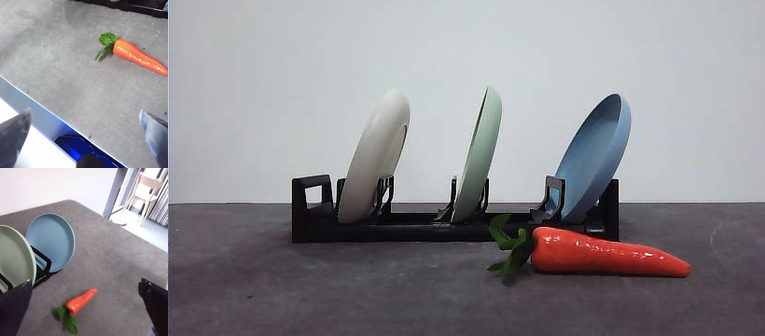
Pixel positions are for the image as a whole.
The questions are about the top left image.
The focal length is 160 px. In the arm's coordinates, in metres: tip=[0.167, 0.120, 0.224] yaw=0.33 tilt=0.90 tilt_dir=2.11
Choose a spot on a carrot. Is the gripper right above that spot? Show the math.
Carrot: at (138, 58)
Where the gripper would land: (113, 147)
Gap right in the image ≈ 0.075 m
Gap up in the image ≈ 0.185 m
Image right, in the arm's axes = (cos(yaw), sin(yaw)) = (cos(0.33), sin(0.33)) = (0.946, 0.324)
Image up, in the arm's axes = (-sin(yaw), cos(yaw)) = (-0.324, 0.946)
Move = gap right × image right + gap up × image up = 0.075 × (0.946, 0.324) + 0.185 × (-0.324, 0.946) = (0.011, 0.199) m
Target = tip + move = (0.167, 0.120) + (0.011, 0.199) = (0.178, 0.319) m
Length of the move = √(0.011² + 0.199²) = 0.199 m
Lined up (within 0.02 m)? 0.199 ≥ 0.02, so no
